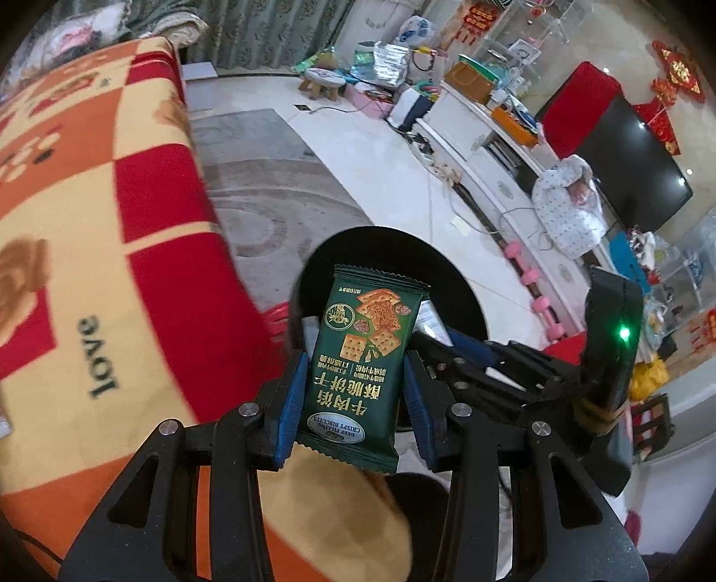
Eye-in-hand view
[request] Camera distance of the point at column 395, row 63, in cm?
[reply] 136.6 centimetres
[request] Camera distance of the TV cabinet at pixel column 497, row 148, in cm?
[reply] 123.0 centimetres
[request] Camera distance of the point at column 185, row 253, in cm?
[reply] 17.6 centimetres
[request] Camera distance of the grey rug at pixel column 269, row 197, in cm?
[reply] 88.1 centimetres
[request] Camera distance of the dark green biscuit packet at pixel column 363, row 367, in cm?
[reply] 11.1 centimetres
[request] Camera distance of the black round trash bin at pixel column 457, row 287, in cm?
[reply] 30.1 centimetres
